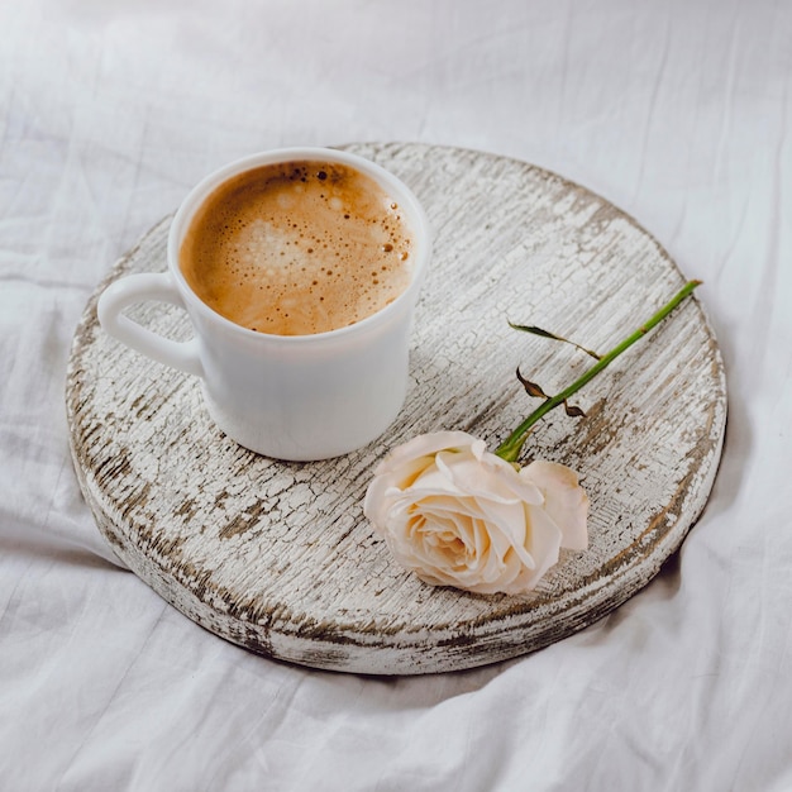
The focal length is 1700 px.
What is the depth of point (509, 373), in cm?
59.4
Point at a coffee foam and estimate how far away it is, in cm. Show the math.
Location: (299, 248)
Endpoints: (180, 253), (410, 243)
Apparent size = sqrt((410 - 180)^2 + (253 - 243)^2) = 230 px
Real size: about 7.6 cm
Depth = focal length * real size / apparent size = 1700 * 7.6 / 230 = 56.2 cm
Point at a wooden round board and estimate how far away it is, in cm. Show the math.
Location: (461, 376)
Endpoints: (117, 548), (709, 330)
Apparent size = sqrt((709 - 117)^2 + (548 - 330)^2) = 631 px
Real size: about 21.2 cm
Depth = focal length * real size / apparent size = 1700 * 21.2 / 631 = 57.1 cm
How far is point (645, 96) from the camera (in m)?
0.728
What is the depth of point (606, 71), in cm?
73.6
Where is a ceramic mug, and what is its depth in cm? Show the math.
Location: (272, 366)
Endpoints: (108, 287), (406, 381)
Apparent size = sqrt((406 - 108)^2 + (381 - 287)^2) = 312 px
Real size: about 10.0 cm
Depth = focal length * real size / apparent size = 1700 * 10.0 / 312 = 54.5 cm
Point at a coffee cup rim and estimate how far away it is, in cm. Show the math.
Location: (316, 157)
Endpoints: (170, 233), (430, 238)
Apparent size = sqrt((430 - 170)^2 + (238 - 233)^2) = 260 px
Real size: about 8.6 cm
Depth = focal length * real size / apparent size = 1700 * 8.6 / 260 = 56.2 cm
